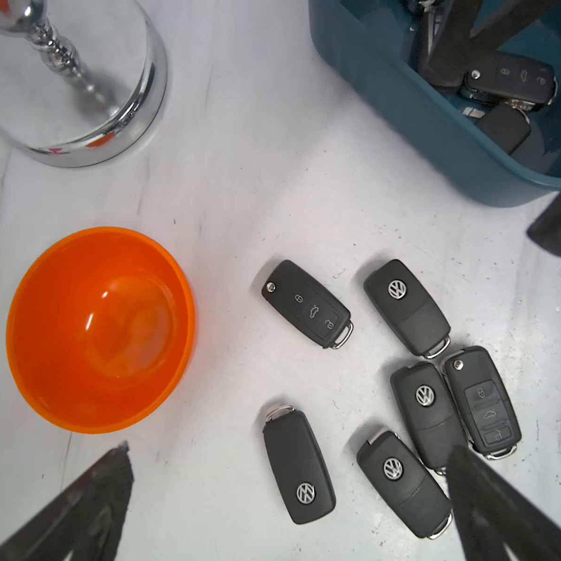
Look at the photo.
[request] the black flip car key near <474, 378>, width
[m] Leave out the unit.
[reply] 0.033
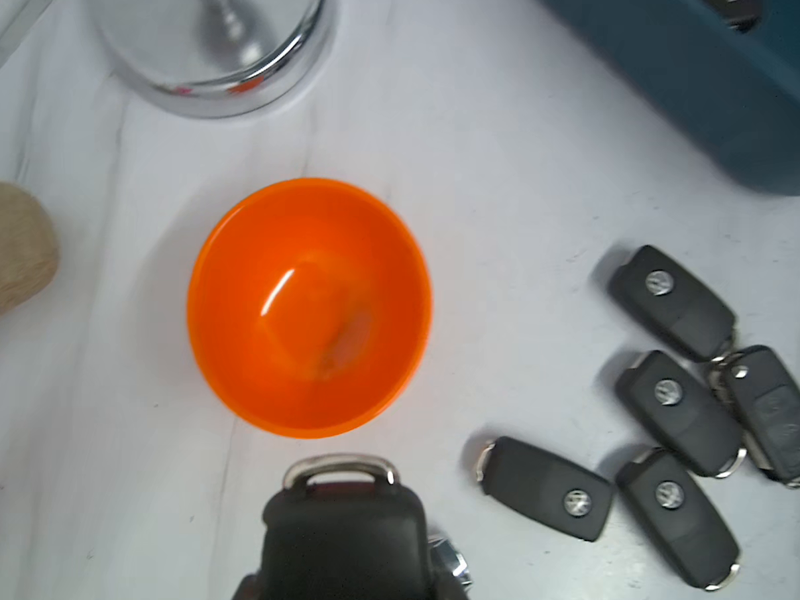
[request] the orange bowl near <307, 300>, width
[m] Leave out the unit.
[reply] 0.110
